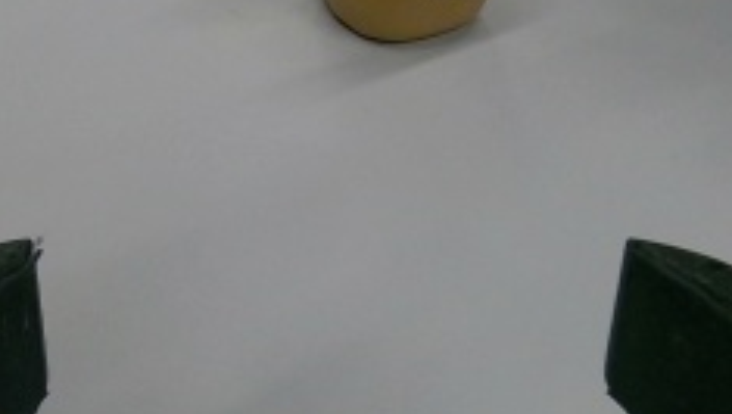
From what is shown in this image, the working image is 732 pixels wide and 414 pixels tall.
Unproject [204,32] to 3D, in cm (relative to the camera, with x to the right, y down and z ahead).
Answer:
(-7.7, -8.2, 31.4)

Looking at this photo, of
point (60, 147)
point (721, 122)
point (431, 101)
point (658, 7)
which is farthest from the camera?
point (658, 7)

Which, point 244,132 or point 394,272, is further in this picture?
point 244,132

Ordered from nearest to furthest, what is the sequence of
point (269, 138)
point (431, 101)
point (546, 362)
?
point (546, 362) < point (269, 138) < point (431, 101)

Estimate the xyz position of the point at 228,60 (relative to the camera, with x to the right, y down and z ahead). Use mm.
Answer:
(-62, -66, 301)

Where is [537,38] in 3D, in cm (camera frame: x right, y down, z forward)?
(8.2, -8.3, 35.5)

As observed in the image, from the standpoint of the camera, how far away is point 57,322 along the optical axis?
193 millimetres

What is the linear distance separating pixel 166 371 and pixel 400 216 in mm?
102

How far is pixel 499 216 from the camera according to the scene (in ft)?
0.85

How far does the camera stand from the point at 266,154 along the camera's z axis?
10.32 inches

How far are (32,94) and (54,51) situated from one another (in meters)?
0.03

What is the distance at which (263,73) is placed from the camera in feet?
0.98

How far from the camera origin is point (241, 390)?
189 millimetres

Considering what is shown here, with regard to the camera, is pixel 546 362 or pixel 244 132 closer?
pixel 546 362

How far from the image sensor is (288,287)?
0.22 meters

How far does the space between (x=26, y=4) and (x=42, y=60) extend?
4.9 centimetres

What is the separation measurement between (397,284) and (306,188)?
52mm

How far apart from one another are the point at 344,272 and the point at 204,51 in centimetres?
13.7

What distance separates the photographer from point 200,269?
0.711ft

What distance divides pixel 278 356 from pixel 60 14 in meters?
0.21

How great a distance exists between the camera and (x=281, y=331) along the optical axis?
206mm

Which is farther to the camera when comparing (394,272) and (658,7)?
(658,7)

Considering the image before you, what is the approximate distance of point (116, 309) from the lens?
0.656ft
